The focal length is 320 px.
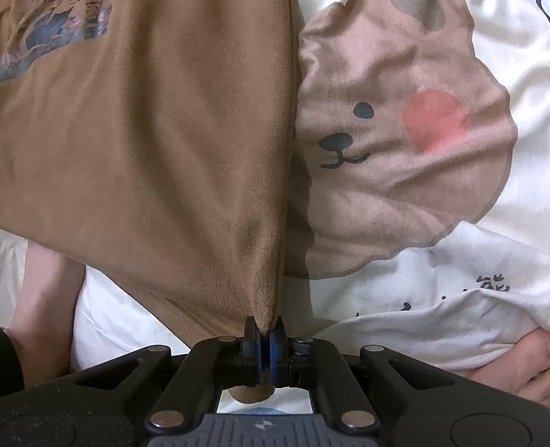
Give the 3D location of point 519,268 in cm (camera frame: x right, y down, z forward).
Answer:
(13.9, 2.2, 14.5)

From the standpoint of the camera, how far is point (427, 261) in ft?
0.58

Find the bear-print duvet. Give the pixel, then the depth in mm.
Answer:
(400, 135), 163 mm

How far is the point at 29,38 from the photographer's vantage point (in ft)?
0.69

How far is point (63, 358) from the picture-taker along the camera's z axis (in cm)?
26.9

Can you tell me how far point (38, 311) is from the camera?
0.25 meters

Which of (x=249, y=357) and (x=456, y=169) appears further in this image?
(x=456, y=169)

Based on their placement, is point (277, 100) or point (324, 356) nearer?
point (324, 356)

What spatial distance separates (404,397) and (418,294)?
133 mm

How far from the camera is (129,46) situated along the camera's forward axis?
0.16 metres

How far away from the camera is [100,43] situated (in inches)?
7.13

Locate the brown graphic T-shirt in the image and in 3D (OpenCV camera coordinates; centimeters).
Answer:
[129,135], at (-8.0, -5.0, 16.5)

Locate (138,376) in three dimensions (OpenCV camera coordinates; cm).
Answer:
(-3.4, 3.7, 6.9)

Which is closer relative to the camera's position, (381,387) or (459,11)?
(381,387)

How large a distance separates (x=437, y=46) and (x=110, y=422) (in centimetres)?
20.8

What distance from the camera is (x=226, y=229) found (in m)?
0.16

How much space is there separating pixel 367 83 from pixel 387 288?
0.12 m

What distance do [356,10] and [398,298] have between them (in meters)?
0.17

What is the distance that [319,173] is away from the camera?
0.18 metres
